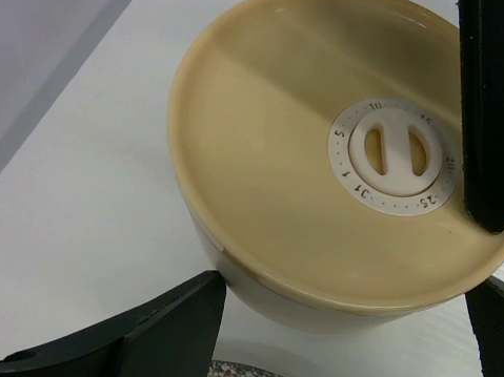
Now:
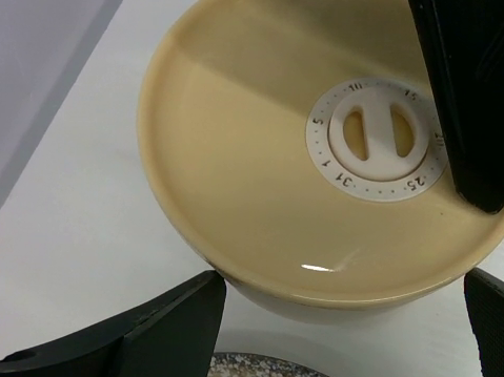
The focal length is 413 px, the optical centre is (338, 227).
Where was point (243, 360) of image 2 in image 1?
[229, 369]
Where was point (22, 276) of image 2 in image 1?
[2, 266]
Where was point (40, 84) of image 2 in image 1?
[38, 72]
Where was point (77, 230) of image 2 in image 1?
[65, 224]
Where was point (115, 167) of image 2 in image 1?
[110, 165]
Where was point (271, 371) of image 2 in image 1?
out of view
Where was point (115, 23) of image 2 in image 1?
[122, 21]
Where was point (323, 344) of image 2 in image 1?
[307, 359]
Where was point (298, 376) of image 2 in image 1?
out of view
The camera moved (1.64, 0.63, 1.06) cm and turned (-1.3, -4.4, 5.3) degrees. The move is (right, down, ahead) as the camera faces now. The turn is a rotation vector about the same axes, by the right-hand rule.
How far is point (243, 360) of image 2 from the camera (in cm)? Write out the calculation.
In image 1: (229, 369)
Lens distortion: small
Without the rotation = (229, 369) rotated by (1.3, 4.4, -5.3) degrees = (276, 364)
Disparity in x = 276 - 243 = 33 px
Pixels from centre = 276 - 338 = -62 px
Depth = (focal length * move right - pixels from centre * move ahead) / disparity = (413 * 1.64 - (-62) * 1.06) / 33 = (677.32 - (-65.72)) / 33 = 743.04 / 33 = 22.5 cm
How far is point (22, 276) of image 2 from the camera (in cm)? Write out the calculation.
In image 1: (2, 266)
Lens distortion: too large to triangulate
Estimated depth ≈ 28.6 cm
